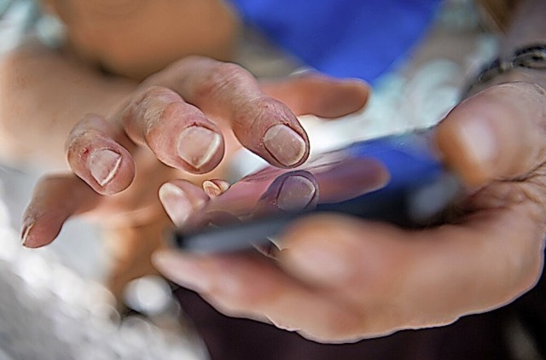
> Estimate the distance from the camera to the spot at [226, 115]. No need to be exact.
about 47 centimetres
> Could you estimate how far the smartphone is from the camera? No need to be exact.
about 41 centimetres
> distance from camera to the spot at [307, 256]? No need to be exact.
about 37 centimetres
